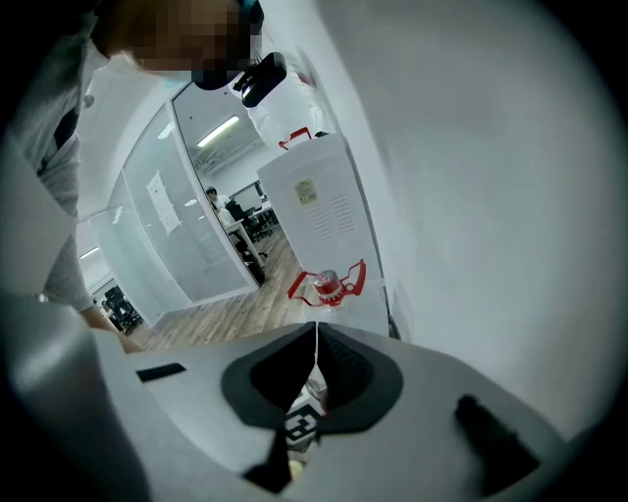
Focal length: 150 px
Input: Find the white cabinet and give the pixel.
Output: (319, 212)
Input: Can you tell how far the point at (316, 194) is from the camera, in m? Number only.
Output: 0.428
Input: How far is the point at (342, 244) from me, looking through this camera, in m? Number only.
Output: 0.494
